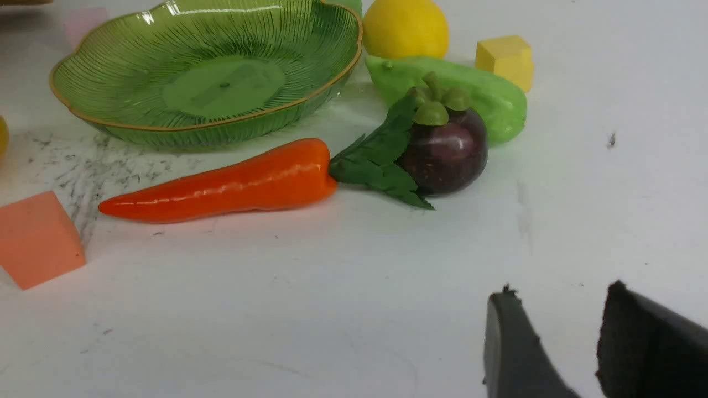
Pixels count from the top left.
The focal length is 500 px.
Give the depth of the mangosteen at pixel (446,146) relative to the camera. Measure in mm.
291mm

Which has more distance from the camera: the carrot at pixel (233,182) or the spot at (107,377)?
the carrot at pixel (233,182)

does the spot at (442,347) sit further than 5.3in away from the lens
yes

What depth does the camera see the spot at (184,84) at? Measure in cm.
44.5cm

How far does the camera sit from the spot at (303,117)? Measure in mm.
375mm

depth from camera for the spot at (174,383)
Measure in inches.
9.4in

